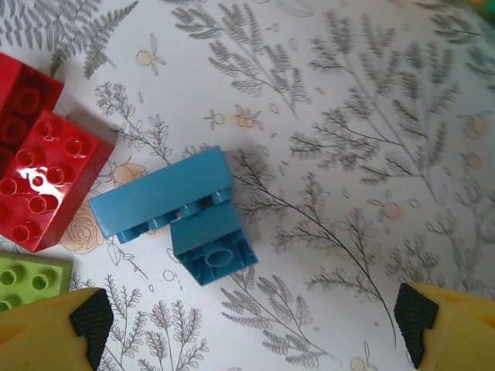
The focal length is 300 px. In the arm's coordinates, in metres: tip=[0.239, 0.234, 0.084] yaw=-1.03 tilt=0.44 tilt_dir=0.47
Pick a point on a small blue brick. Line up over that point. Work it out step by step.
Small blue brick: at (210, 243)
Going straight down, the gripper lands at: (248, 257)
Error right in the image: about -0.018 m
Error up in the image: about 0.009 m
Image right, in the arm's axes = (cos(yaw), sin(yaw)) = (cos(-1.03), sin(-1.03)) = (0.515, -0.857)
Image up, in the arm's axes = (-sin(yaw), cos(yaw)) = (0.857, 0.515)
Move = error right * image right + error up * image up = -0.018 * (0.515, -0.857) + 0.009 * (0.857, 0.515) = (-0.002, 0.020) m
New position = tip + move = (0.239, 0.234) + (-0.002, 0.020) = (0.237, 0.254) m
Distance to move = sqrt((-0.002)^2 + 0.020^2) = 0.02010 m
Already lined up (within 0.02 m)? 0.02010 >= 0.02, so no
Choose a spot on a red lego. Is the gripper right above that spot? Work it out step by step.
Red lego: at (60, 158)
Going straight down, the gripper lands at: (248, 257)
Error right in the image: about -0.090 m
Error up in the image: about 0.050 m
Image right, in the arm's axes = (cos(yaw), sin(yaw)) = (cos(-1.03), sin(-1.03)) = (0.515, -0.857)
Image up, in the arm's axes = (-sin(yaw), cos(yaw)) = (0.857, 0.515)
Move = error right * image right + error up * image up = -0.090 * (0.515, -0.857) + 0.050 * (0.857, 0.515) = (-0.004, 0.103) m
New position = tip + move = (0.239, 0.234) + (-0.004, 0.103) = (0.235, 0.337) m
Distance to move = sqrt((-0.004)^2 + 0.103^2) = 0.103 m
Lined up (within 0.02 m)? 0.103 >= 0.02, so no
